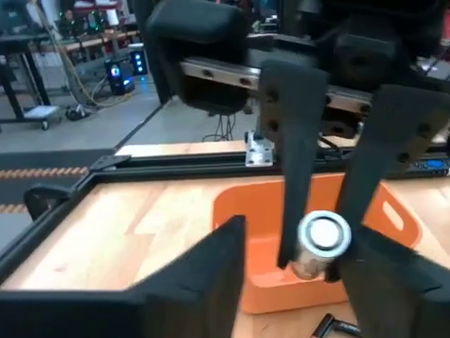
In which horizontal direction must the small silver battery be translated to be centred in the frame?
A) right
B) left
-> B) left
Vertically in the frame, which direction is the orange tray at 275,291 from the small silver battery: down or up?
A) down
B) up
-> A) down
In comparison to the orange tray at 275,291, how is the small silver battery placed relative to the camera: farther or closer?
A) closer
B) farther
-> A) closer
